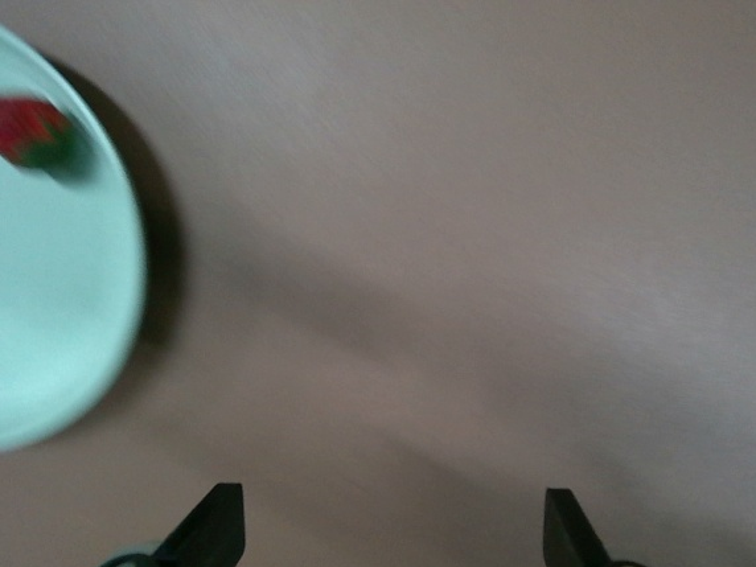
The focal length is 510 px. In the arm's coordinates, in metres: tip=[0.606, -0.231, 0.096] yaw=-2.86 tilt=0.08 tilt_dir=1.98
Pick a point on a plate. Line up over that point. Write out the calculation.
Plate: at (68, 317)
Going straight down, the gripper lands at: (404, 411)
Offset right in the picture ≈ -0.163 m
Offset up in the picture ≈ 0.053 m
Picture right, in the arm's axes = (cos(yaw), sin(yaw)) = (cos(-2.86), sin(-2.86)) = (-0.961, -0.278)
Picture up, in the arm's axes = (-sin(yaw), cos(yaw)) = (0.278, -0.961)
Move = offset right × picture right + offset up × picture up = -0.163 × (-0.961, -0.278) + 0.053 × (0.278, -0.961) = (0.171, -0.006) m
Target = tip + move = (0.606, -0.231) + (0.171, -0.006) = (0.777, -0.237) m
Length of the move = √(0.171² + (-0.006)²) = 0.171 m
Already lined up (within 0.02 m)? 0.171 ≥ 0.02, so no
